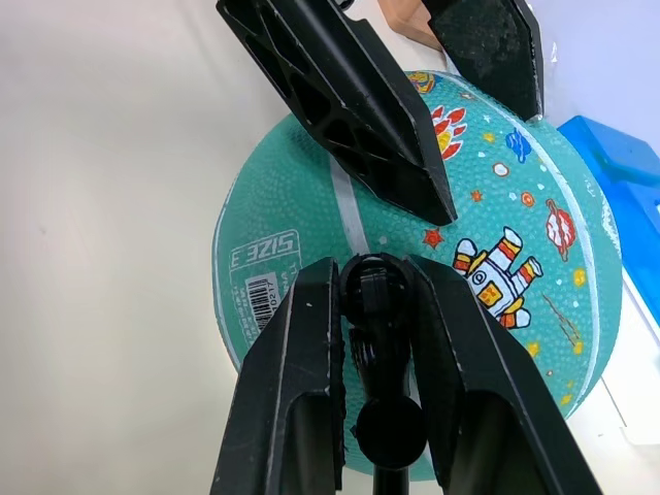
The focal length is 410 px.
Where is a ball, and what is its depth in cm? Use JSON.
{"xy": [532, 239], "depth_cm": 10.7}
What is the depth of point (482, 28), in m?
0.14
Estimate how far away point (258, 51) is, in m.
0.12
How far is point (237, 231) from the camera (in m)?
0.13
